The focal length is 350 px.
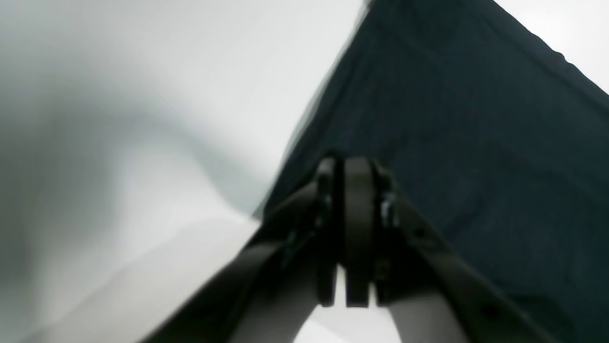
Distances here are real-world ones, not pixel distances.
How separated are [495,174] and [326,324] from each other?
0.191 m

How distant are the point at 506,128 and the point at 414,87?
0.333ft

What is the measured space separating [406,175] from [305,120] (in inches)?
3.41

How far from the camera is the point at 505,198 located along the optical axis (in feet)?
0.898

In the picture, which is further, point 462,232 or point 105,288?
point 462,232

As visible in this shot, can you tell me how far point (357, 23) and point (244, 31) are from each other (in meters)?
0.094

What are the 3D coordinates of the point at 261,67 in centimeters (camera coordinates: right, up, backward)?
(-2.8, 7.1, -24.5)

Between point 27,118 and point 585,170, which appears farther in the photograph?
point 585,170

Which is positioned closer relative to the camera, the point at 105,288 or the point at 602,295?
the point at 105,288

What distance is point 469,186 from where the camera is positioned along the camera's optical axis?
0.875 feet

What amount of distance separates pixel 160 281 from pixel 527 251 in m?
0.268

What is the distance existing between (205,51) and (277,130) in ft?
0.230

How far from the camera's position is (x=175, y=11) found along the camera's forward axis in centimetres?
24.6

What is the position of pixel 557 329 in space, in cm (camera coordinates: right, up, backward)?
(19.9, -12.4, -24.3)

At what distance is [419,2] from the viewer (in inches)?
12.52

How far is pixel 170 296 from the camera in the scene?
18.2 cm

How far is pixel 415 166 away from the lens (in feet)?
0.858

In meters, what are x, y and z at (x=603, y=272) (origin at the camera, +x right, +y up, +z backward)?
(0.271, -0.092, -0.276)

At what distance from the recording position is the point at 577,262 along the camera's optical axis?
0.892ft

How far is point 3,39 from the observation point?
0.708 feet

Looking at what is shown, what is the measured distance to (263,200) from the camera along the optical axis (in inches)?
8.37
